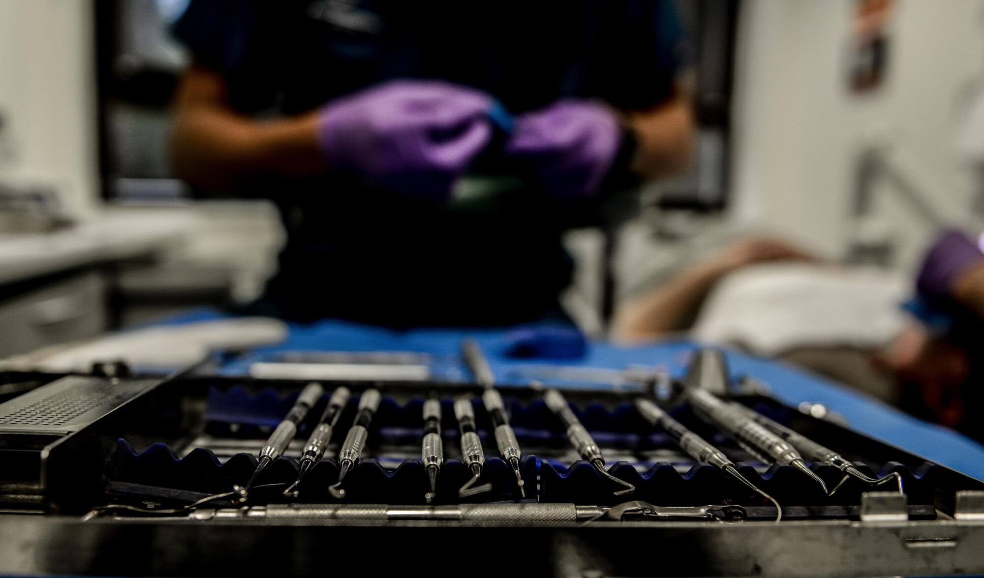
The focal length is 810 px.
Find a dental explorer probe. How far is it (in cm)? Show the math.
Location: (815, 451)
Edge pixels: (729, 403), (900, 492)
Apparent size = √((900 − 729)² + (492 − 403)²) = 193 px
Physical size ≈ 6.7 cm
Distance = focal length × physical size ÷ apparent size = 810 × 6.7 ÷ 193 = 28.1 cm
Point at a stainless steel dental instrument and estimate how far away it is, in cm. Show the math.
Location: (479, 511)
Edge pixels: (194, 516), (740, 511)
Apparent size = √((740 − 194)² + (516 − 511)²) = 546 px
Physical size ≈ 16.2 cm
Distance = focal length × physical size ÷ apparent size = 810 × 16.2 ÷ 546 = 24.0 cm
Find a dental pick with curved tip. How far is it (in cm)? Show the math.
Location: (697, 446)
Edge pixels: (635, 400), (781, 510)
Apparent size = √((781 − 635)² + (510 − 400)²) = 183 px
Physical size ≈ 6.7 cm
Distance = focal length × physical size ÷ apparent size = 810 × 6.7 ÷ 183 = 29.7 cm
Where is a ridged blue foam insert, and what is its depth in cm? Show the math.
Location: (453, 474)
Edge pixels: (123, 445), (932, 480)
Apparent size = √((932 − 123)² + (480 − 445)²) = 810 px
Physical size ≈ 25.8 cm
Distance = focal length × physical size ÷ apparent size = 810 × 25.8 ÷ 810 = 25.8 cm
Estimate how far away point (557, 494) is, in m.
0.258
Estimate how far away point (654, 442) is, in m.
0.333
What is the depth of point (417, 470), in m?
0.252
